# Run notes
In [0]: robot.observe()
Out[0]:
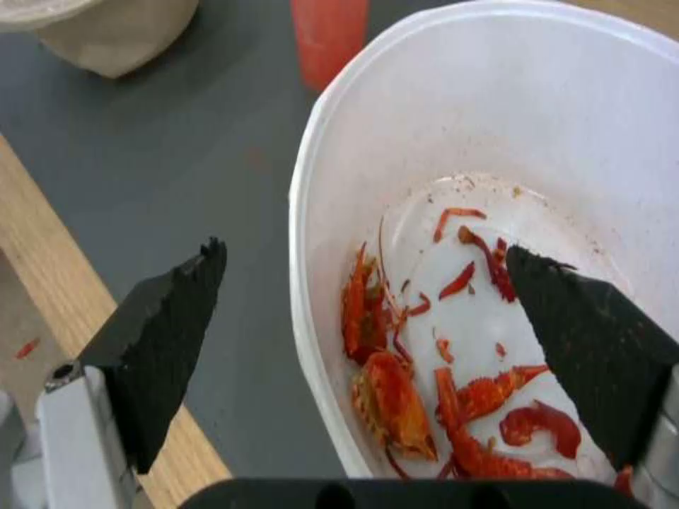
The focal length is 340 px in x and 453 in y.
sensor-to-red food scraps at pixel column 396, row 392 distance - 175 mm
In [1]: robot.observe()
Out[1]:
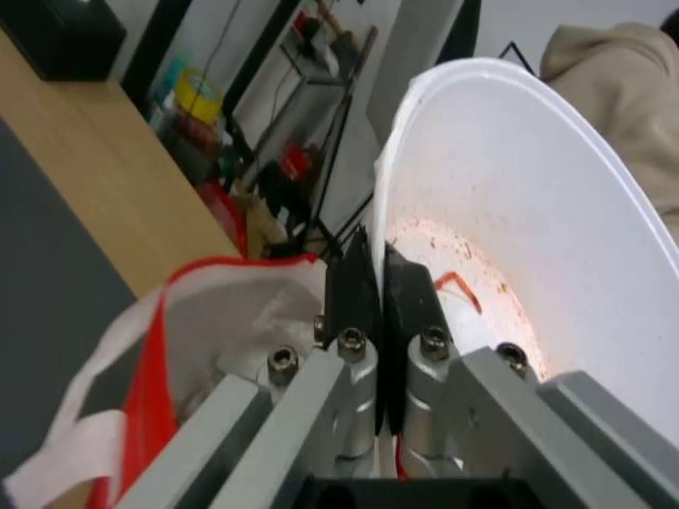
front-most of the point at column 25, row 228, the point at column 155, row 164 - The point at column 25, row 228
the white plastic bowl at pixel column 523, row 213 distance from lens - 217 mm
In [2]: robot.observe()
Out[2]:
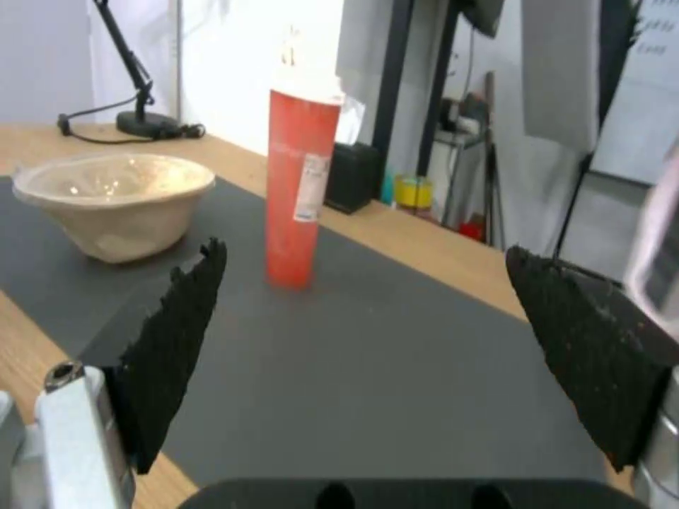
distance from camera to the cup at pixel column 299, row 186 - 367 mm
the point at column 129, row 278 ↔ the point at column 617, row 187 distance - 2704 mm
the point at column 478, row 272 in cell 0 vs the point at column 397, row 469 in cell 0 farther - The point at column 478, row 272 in cell 0
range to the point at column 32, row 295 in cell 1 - 391 mm
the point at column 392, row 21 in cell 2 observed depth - 838 mm
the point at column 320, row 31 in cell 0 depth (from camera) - 254 mm
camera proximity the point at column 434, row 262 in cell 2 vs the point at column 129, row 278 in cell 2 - The point at column 129, row 278 in cell 2
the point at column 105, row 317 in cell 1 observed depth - 440 mm
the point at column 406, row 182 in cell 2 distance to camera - 1025 mm
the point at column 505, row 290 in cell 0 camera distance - 220 mm
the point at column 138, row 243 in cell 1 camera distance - 526 mm
